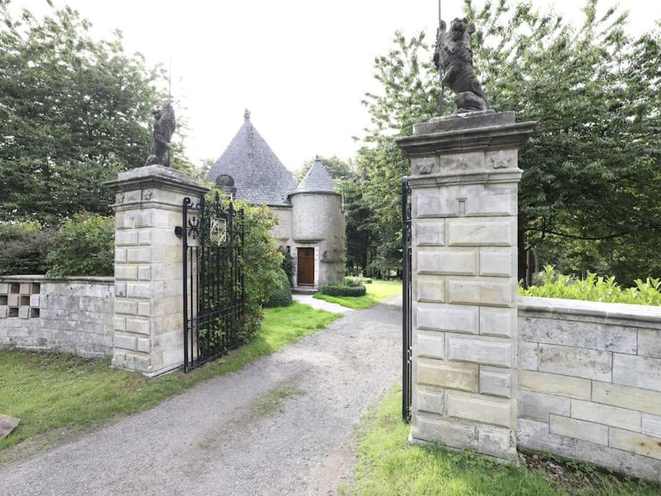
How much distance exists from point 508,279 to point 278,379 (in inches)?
153

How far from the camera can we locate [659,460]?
2641mm

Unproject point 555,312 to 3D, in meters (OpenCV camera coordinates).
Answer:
(2.03, 0.58, 2.93)

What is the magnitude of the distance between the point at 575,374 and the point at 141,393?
5114 millimetres

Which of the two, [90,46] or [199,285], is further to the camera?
[90,46]

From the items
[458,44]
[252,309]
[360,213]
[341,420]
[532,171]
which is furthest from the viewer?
[360,213]

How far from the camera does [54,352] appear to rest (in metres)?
5.96

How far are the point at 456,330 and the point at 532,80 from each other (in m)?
9.33

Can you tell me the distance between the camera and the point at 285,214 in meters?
18.5

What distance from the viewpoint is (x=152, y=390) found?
458cm

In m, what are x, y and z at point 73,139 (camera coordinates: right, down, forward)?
(-11.69, -4.95, 14.66)

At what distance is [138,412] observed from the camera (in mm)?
4124

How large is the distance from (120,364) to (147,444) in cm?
223

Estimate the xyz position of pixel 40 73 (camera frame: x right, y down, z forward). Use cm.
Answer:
(-1209, -727, 1344)

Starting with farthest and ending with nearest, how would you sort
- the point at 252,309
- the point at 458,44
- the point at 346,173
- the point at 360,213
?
the point at 346,173, the point at 360,213, the point at 252,309, the point at 458,44

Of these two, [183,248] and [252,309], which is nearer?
[183,248]

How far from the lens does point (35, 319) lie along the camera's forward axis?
242 inches

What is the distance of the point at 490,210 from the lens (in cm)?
300

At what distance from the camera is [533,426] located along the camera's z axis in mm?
3049

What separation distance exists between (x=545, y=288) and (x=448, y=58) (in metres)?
2.97

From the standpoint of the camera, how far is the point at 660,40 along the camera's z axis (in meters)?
8.72

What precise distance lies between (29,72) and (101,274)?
13340mm
